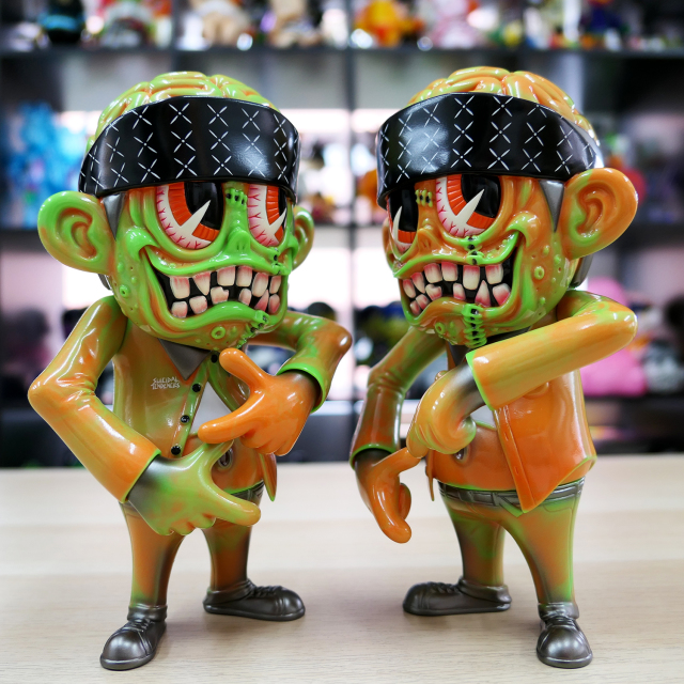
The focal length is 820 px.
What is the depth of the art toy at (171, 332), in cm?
48.4
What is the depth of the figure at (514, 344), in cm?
48.0
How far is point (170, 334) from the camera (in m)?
0.41
